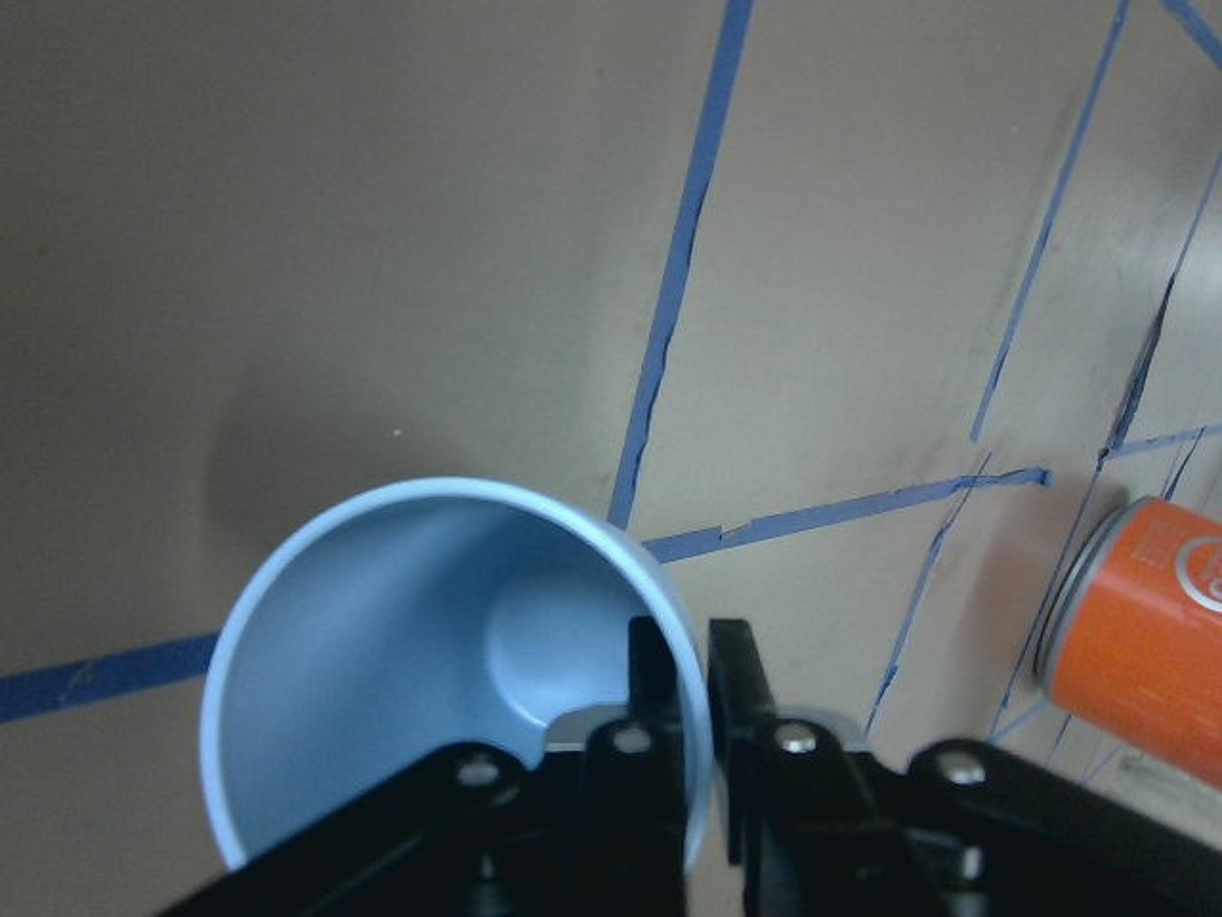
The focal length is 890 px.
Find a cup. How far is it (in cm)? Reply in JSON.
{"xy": [434, 612], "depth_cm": 20.2}
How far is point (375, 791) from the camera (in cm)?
10.6
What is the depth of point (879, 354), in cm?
34.0
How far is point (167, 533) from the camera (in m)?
0.17
